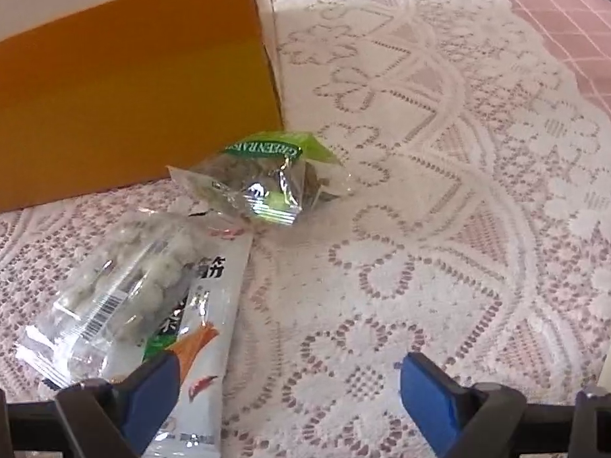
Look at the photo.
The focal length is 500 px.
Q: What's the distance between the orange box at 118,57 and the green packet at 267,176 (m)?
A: 0.097
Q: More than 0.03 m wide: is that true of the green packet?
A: Yes
